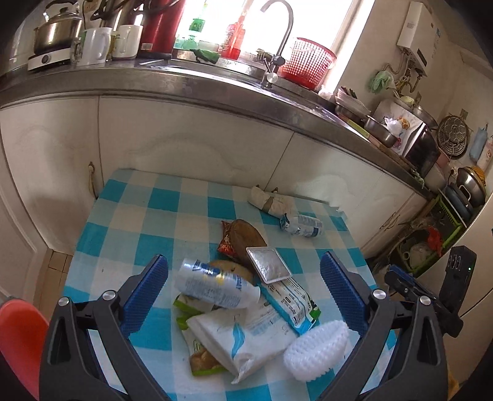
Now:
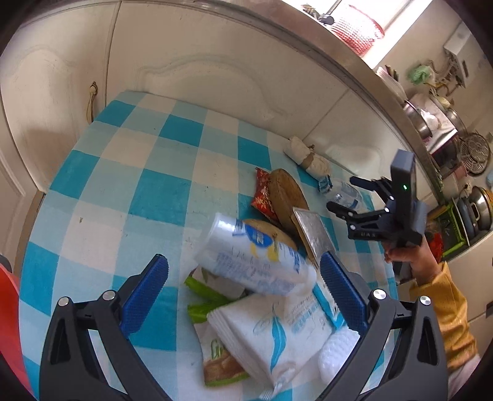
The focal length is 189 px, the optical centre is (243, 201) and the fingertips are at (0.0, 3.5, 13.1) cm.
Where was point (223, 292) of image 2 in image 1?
[198, 308]
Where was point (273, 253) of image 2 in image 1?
[220, 279]
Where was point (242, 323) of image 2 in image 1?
[209, 325]
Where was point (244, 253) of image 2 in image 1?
[200, 280]
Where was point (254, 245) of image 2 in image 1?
[206, 275]
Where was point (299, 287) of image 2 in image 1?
[246, 301]
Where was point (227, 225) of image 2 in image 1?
[189, 265]
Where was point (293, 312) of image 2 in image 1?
[254, 322]
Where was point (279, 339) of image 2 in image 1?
[238, 337]
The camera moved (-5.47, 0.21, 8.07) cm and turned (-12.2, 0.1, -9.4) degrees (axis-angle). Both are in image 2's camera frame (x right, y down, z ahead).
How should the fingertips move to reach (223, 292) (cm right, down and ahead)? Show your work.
Match in image 1: (198, 308)
Lens distortion: too large to triangulate
Estimated depth ≈ 13.8 cm
Right of the camera ≈ -1.6 cm
Down from the camera ≈ 7.2 cm
From the fingertips = (right, down, depth) - fingertips = (-1.6, 7.2, 13.8) - (0.0, 3.5, 13.1) = (-1.6, 3.7, 0.7) cm
Would closing now pinch that exact spot? no
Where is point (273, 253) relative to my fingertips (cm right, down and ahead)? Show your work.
Match in image 1: (220, 279)
Lens distortion: small
Without the rotation = (220, 279) rotated by (12.2, -0.1, 9.4) degrees = (212, 231)
Shift in x = 212 - 273 = -61 px
Pixels from centre = 212 - 243 = -31 px
Depth = (focal length * move right - pixels from centre * move ahead) / shift = (189 * (-5.47) - (-31) * 8.07) / (-61) = (-1033.83 - (-250.17)) / (-61) = -783.66 / (-61) = 12.8 cm
Right of the camera = (x - centre x) * depth / focal length = (273 - 243) * 12.8 / 189 = 2.0 cm
Down from the camera = (y - centre y) * depth / focal length = (253 - 201) * 12.8 / 189 = 3.5 cm
From the fingertips = (right, down, depth) - fingertips = (2.0, 3.5, 12.8) - (0.0, 3.5, 13.1) = (2.0, 0.0, -0.3) cm
Would closing now pinch that exact spot? maybe
